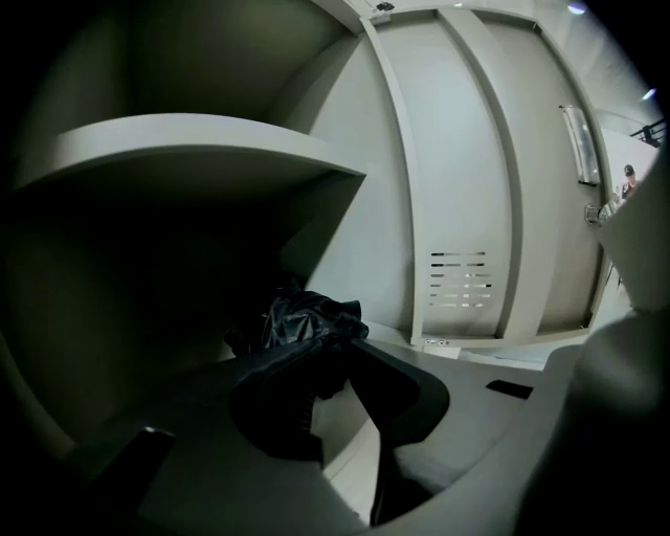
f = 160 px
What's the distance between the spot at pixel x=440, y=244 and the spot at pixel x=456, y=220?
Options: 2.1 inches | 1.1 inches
1.1 inches

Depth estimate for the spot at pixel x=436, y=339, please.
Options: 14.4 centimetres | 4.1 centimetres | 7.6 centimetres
14.4 centimetres

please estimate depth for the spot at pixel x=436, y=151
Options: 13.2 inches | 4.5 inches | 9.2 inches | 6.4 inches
4.5 inches

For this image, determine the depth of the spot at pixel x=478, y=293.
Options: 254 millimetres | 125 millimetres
125 millimetres

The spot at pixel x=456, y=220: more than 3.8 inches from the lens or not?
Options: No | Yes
Yes

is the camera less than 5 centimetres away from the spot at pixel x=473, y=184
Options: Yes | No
No

